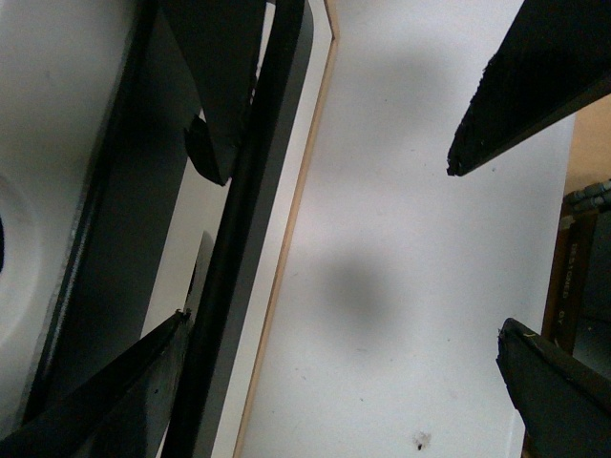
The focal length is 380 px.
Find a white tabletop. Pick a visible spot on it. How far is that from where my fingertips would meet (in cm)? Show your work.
Where the fingertips would meet: at (338, 314), depth ≈ 10.2 cm
White tabletop: at (382, 144), depth ≈ 24.7 cm
Forward = object depth − fingertip depth = 24.7 − 10.2 = 14.5 cm
Right of the fingertips ≈ 4.1 cm
Down from the fingertips ≈ -8.0 cm
Total distance = √(forward² + right² + down²) = √(14.5² + 4.1² + (-8.0)²) = 17.1 cm
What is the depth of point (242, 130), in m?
0.09
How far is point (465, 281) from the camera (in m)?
0.23
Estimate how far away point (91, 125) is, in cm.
8.3
